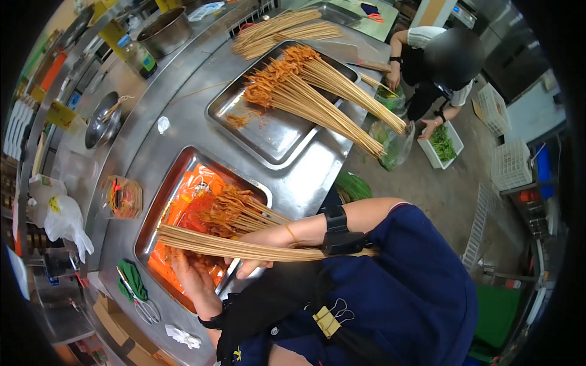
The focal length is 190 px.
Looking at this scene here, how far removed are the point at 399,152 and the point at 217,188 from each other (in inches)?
41.29

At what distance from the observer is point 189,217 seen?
1.459 ft

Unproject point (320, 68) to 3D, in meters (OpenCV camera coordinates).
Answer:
(0.089, -0.300, 0.430)

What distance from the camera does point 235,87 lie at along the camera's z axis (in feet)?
1.595

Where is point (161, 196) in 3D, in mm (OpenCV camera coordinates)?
(-343, 41, 432)

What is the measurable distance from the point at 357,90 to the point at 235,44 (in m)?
0.478

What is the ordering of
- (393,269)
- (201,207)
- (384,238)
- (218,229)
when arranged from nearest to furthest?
(393,269)
(384,238)
(218,229)
(201,207)

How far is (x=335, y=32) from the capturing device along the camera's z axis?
55.5cm

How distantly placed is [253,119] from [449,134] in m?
1.434

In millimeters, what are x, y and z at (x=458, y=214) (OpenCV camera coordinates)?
(1411, 275, 1041)

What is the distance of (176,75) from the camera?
48.3cm

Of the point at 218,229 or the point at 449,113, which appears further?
the point at 449,113

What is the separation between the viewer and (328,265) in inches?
9.26

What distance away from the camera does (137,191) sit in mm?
440

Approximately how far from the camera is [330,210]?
0.991 ft

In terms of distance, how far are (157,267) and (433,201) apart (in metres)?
1.562

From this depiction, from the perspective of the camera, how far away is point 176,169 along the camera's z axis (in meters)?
0.445

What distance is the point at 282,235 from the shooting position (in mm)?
292

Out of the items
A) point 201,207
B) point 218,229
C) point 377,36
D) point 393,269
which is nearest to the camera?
point 393,269

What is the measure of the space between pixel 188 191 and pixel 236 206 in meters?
0.163

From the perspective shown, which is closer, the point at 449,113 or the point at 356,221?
the point at 356,221

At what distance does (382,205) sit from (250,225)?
0.872ft

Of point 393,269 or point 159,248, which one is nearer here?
point 393,269
